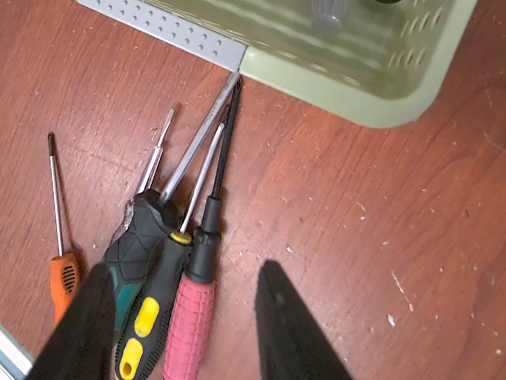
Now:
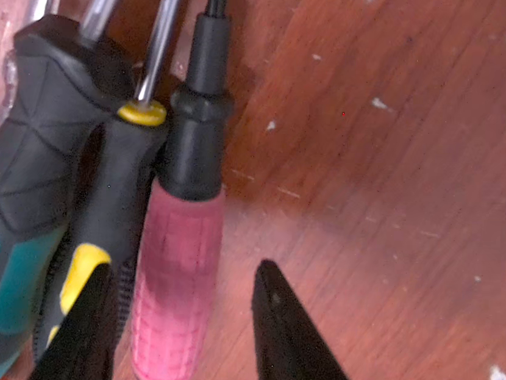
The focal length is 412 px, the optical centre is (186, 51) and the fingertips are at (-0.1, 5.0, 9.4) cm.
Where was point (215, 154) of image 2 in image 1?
[212, 262]
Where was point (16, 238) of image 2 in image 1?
[124, 282]
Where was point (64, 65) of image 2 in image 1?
[152, 212]
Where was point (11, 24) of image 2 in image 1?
[129, 187]
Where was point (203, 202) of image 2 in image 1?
[202, 282]
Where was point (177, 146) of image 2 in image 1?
[195, 255]
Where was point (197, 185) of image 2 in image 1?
[200, 273]
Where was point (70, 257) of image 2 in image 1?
[142, 302]
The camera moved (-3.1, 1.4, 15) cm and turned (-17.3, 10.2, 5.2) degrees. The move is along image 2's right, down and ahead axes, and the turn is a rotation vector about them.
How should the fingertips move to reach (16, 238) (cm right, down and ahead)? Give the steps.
Same point in image 1: (124, 282)
Lens distortion: small, but non-square pixels can throw off triangulation
Estimated depth ≈ 9.2 cm
Right of the camera ≈ -3.8 cm
Down from the camera ≈ 3.9 cm
Offset = (right, down, depth) − fingertips = (-3.8, 3.9, 9.2) − (-0.1, 5.0, 9.4) = (-3.7, -1.1, -0.2) cm
Between the fingers? maybe
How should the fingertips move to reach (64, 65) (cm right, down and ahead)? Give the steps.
Same point in image 1: (152, 212)
Lens distortion: small, but non-square pixels can throw off triangulation
Estimated depth ≈ 8.7 cm
Right of the camera = (x − centre x) × depth / focal length = (64 − 186) × 8.7 / 412 = -2.6 cm
Down from the camera = (y − centre y) × depth / focal length = (65 − 51) × 8.7 / 412 = 0.3 cm
Offset = (right, down, depth) − fingertips = (-2.6, 0.3, 8.7) − (-0.1, 5.0, 9.4) = (-2.5, -4.7, -0.7) cm
Between the fingers? no
